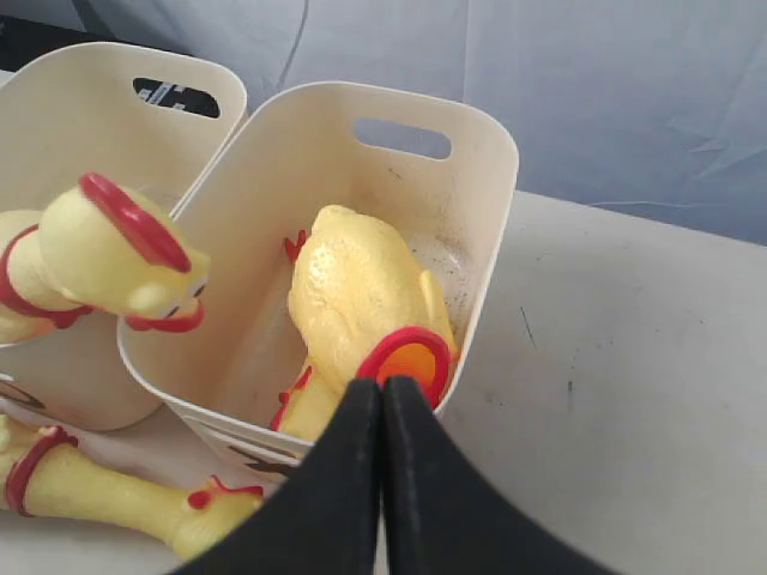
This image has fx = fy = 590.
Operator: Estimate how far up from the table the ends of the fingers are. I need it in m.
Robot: The tips are 0.273 m up.
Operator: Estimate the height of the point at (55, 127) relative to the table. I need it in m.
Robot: It's 0.095 m up.
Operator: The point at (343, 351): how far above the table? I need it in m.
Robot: Its height is 0.125 m.
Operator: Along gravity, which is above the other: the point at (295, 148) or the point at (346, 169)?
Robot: The point at (295, 148) is higher.
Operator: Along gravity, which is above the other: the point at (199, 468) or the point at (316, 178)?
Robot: The point at (316, 178) is higher.
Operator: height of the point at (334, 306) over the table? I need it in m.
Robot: Its height is 0.124 m.
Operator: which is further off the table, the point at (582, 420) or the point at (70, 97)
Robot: The point at (70, 97) is higher.
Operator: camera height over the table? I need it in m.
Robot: The camera is at 0.388 m.
